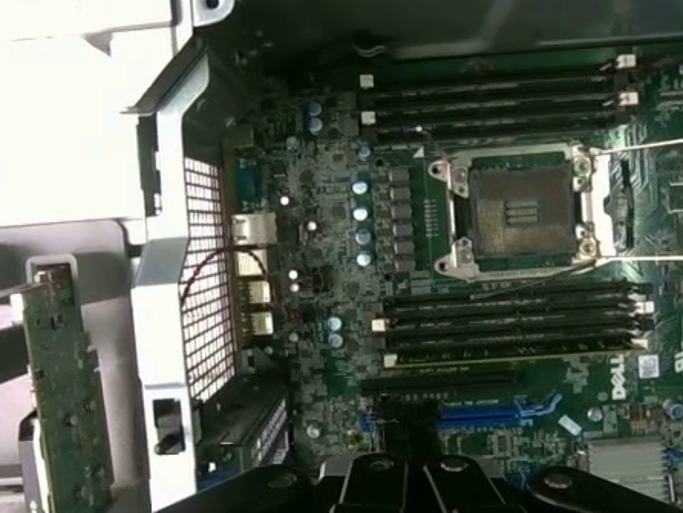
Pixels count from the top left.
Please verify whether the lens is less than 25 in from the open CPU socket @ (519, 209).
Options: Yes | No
Yes
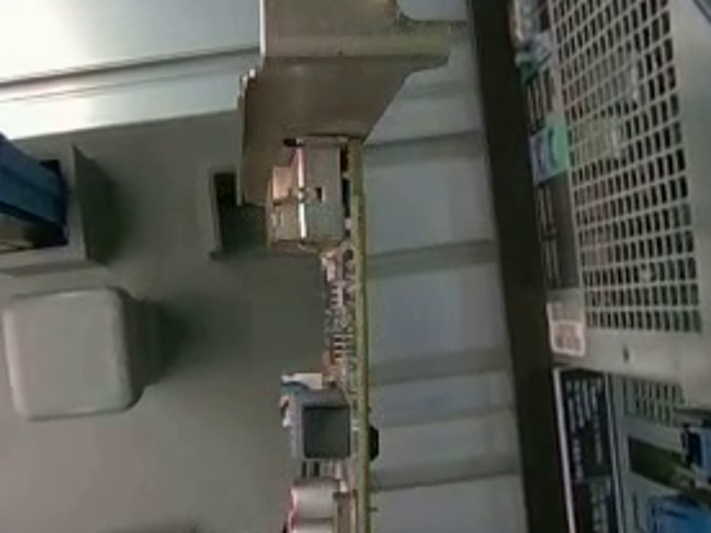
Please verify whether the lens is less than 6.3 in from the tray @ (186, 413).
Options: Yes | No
No
